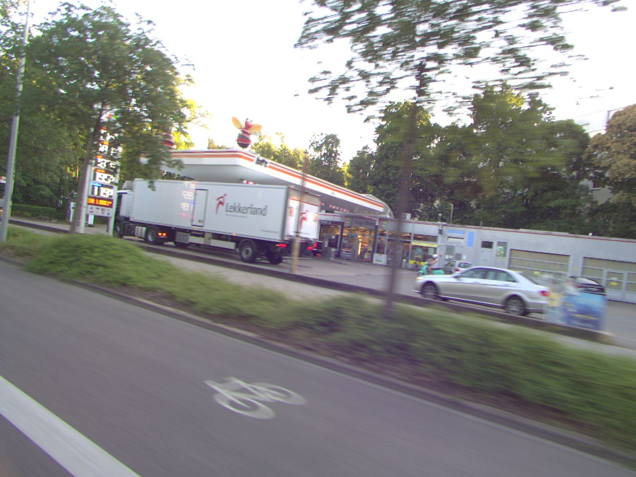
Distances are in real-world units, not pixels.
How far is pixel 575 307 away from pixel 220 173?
59.3ft

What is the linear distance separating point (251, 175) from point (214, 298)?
15.0 metres

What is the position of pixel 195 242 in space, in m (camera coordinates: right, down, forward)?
(-6.60, 0.21, 21.74)

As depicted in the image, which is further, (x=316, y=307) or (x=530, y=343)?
(x=316, y=307)

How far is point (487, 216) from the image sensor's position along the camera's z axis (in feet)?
154

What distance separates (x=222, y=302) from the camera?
22.8 feet

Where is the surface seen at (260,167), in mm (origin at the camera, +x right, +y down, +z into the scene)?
(-2957, -3561, 20905)

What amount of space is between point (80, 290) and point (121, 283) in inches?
29.3

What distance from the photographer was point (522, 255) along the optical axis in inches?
1144

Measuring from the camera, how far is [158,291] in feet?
27.3

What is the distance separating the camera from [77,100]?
33.7 ft

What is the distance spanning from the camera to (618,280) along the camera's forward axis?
83.4 feet

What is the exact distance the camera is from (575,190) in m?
41.1

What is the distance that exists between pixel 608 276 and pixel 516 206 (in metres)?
19.8

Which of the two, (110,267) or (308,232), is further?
(308,232)

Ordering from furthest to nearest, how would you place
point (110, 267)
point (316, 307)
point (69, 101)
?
point (69, 101), point (110, 267), point (316, 307)

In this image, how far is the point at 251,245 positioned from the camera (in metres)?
19.4

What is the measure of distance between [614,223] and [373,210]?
102 ft

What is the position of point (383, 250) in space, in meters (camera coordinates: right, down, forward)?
(6.07, 1.09, 35.89)

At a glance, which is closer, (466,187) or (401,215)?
(401,215)

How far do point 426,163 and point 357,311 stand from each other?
3.20 metres

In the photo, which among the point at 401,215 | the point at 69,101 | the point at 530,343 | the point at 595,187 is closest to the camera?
the point at 530,343

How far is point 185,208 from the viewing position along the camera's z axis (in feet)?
72.9
